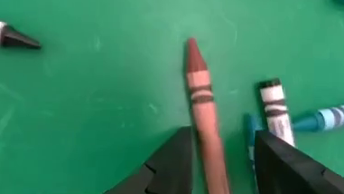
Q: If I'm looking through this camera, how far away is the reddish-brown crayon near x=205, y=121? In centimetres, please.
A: 10.6 centimetres.
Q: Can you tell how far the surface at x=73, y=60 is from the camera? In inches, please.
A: 4.2 inches.
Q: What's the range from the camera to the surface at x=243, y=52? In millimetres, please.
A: 114 millimetres.
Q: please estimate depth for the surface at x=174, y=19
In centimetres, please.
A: 11.1 centimetres.
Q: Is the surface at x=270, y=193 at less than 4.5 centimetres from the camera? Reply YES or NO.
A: NO.
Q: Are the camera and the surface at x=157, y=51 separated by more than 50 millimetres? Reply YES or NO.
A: YES.
